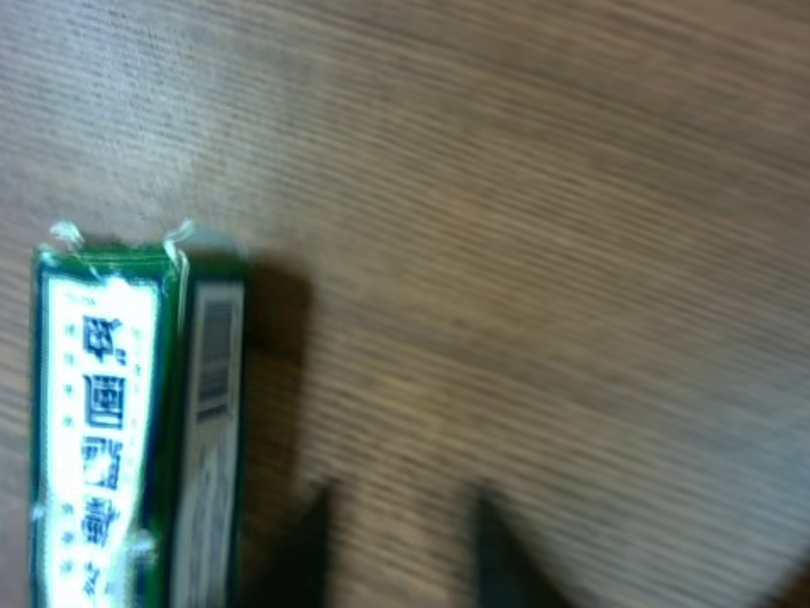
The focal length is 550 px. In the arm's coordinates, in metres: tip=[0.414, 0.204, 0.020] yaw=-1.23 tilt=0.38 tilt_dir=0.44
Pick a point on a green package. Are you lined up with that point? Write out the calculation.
Green package: at (139, 305)
Spot straight below the gripper: (407, 449)
Gap right in the picture ≈ -0.044 m
Gap up in the picture ≈ 0.035 m
Picture right, in the arm's axes = (cos(yaw), sin(yaw)) = (cos(-1.23), sin(-1.23)) = (0.334, -0.942)
Picture up, in the arm's axes = (-sin(yaw), cos(yaw)) = (0.942, 0.334)
Move = gap right × picture right + gap up × picture up = -0.044 × (0.334, -0.942) + 0.035 × (0.942, 0.334) = (0.018, 0.053) m
Target = tip + move = (0.414, 0.204) + (0.018, 0.053) = (0.432, 0.257) m
Distance to move = √(0.018² + 0.053²) = 0.056 m
Lined up (within 0.02 m)? 0.056 ≥ 0.02, so no
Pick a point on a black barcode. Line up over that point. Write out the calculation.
Black barcode: at (214, 356)
Spot straight below the gripper: (407, 449)
Gap right in the picture ≈ -0.036 m
Gap up in the picture ≈ 0.024 m
Picture right, in the arm's axes = (cos(yaw), sin(yaw)) = (cos(-1.23), sin(-1.23)) = (0.334, -0.942)
Picture up, in the arm's axes = (-sin(yaw), cos(yaw)) = (0.942, 0.334)
Move = gap right × picture right + gap up × picture up = -0.036 × (0.334, -0.942) + 0.024 × (0.942, 0.334) = (0.011, 0.042) m
Target = tip + move = (0.414, 0.204) + (0.011, 0.042) = (0.425, 0.246) m
Distance to move = √(0.011² + 0.042²) = 0.043 m
Lined up before the move (within 0.02 m)? 0.043 ≥ 0.02, so no
